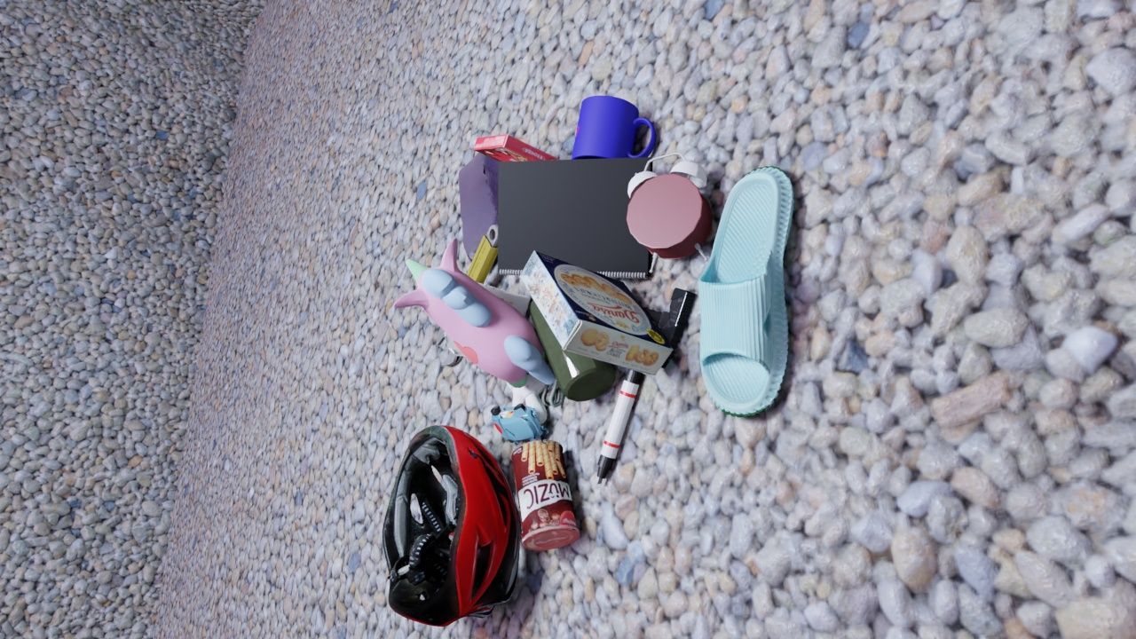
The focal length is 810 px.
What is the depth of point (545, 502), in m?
0.992
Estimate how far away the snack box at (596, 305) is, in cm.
94.6
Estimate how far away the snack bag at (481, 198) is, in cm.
133.6
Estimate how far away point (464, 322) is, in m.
1.012
